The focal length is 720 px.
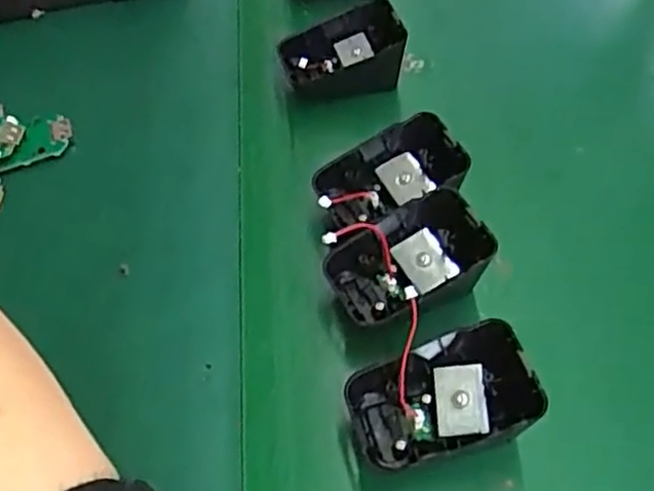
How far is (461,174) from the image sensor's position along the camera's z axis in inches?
13.01

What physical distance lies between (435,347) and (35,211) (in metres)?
0.21

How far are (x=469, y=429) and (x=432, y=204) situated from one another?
0.329 feet

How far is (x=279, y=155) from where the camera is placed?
1.273ft

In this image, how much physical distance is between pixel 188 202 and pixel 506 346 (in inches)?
6.82

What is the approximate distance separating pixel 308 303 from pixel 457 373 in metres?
0.08

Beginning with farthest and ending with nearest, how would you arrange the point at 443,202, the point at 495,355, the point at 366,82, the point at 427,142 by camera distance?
the point at 366,82
the point at 427,142
the point at 443,202
the point at 495,355

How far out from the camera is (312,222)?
35.6 centimetres

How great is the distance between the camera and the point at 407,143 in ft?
1.16

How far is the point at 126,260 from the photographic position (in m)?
0.34

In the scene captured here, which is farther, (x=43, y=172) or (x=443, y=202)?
(x=43, y=172)

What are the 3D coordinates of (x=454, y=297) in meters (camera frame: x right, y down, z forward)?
(0.058, 0.024, 0.328)

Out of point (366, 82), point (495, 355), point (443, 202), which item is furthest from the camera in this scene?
point (366, 82)

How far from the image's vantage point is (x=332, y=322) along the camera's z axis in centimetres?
32.9

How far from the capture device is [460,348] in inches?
11.29

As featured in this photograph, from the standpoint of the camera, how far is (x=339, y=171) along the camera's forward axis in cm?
34.9

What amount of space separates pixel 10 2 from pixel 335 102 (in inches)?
8.43

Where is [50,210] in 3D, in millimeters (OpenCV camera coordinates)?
(-138, -18, 359)

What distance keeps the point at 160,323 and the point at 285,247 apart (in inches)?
2.79

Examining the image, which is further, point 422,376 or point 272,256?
point 272,256

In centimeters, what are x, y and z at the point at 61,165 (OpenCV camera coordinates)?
(-14.0, -4.2, 37.6)

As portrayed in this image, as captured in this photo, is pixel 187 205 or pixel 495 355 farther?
pixel 187 205

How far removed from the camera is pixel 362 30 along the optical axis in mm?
412
